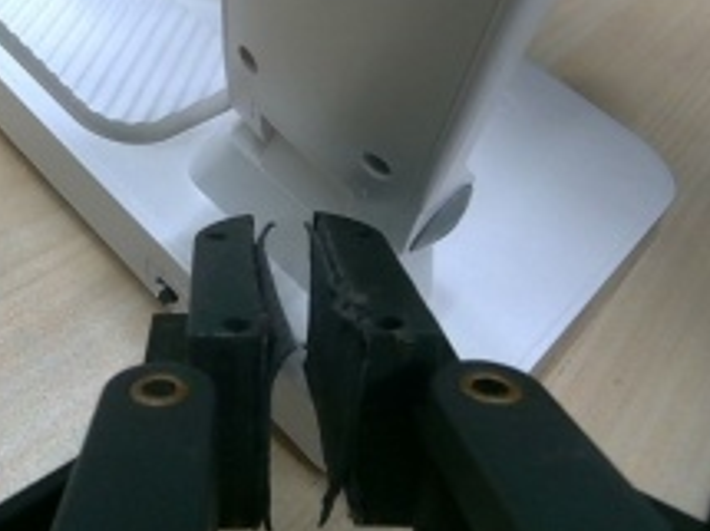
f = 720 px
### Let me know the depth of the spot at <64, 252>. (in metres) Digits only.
0.129

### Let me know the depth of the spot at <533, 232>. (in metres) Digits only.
0.152

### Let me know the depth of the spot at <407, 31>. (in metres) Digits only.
0.063

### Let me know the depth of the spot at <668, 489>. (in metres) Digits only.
0.145

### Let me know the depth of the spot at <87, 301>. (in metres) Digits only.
0.125

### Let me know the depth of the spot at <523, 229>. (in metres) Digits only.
0.151

